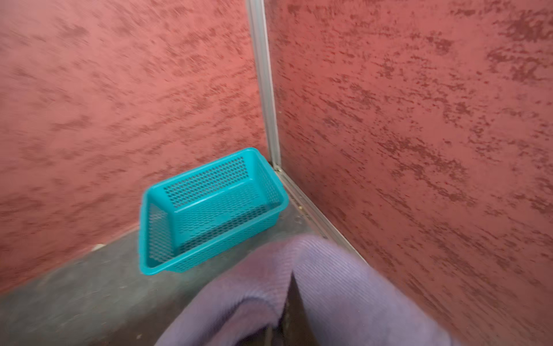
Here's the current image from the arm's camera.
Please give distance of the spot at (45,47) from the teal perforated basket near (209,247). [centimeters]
Approx. 46.7cm
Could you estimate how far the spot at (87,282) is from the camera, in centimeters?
Approx. 50.1cm
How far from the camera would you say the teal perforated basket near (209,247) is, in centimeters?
Approx. 45.4cm
